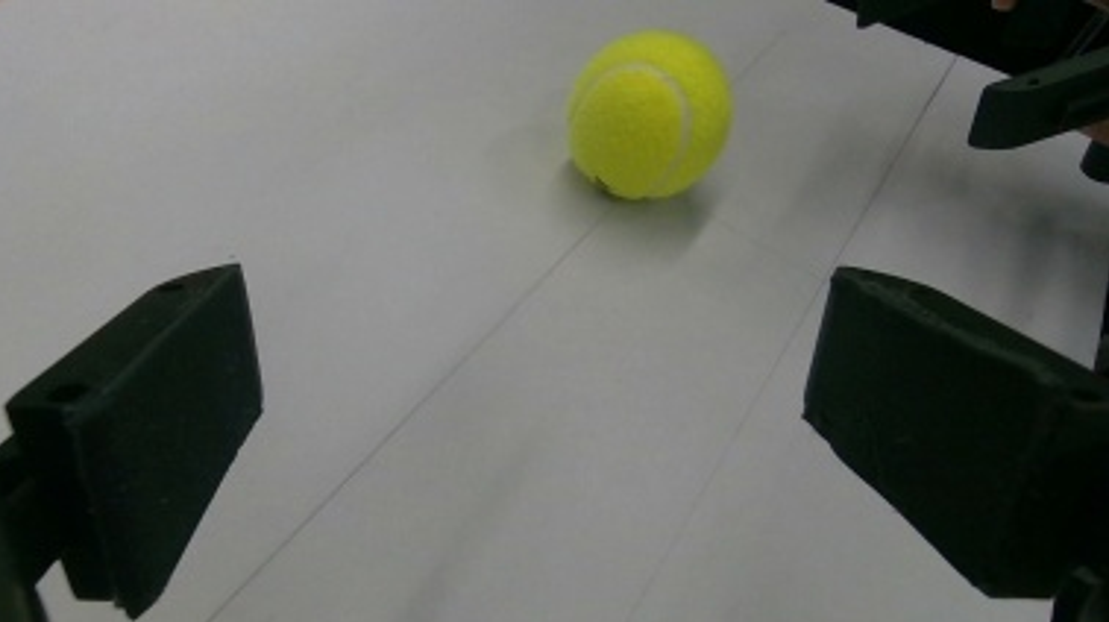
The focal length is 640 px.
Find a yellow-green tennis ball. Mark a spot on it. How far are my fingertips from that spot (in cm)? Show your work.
Where the fingertips would meet: at (521, 324), depth ≈ 10.8 cm
Yellow-green tennis ball: at (649, 110), depth ≈ 23.7 cm
Forward = object depth - fingertip depth = 23.7 - 10.8 = 12.9 cm
Right of the fingertips ≈ 5.4 cm
Down from the fingertips ≈ -8.6 cm
Distance = √(forward² + right² + down²) = √(12.9² + 5.4² + (-8.6)²) = 16.4 cm
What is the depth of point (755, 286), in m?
0.27
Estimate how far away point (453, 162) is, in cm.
28.6
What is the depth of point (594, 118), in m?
0.25
